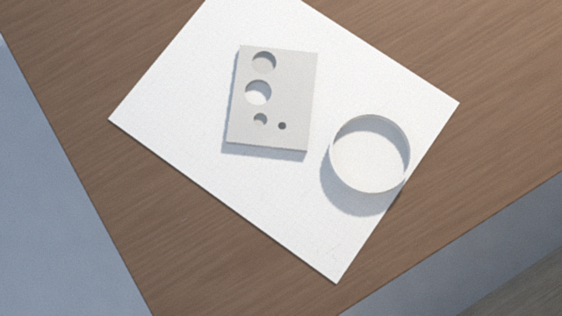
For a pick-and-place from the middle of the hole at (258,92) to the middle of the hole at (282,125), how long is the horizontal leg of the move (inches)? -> 2
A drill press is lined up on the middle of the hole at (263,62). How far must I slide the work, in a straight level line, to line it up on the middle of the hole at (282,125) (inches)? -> 4
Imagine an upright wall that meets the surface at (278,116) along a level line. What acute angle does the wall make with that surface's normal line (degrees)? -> 0
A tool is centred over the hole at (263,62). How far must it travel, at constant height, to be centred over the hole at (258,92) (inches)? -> 2
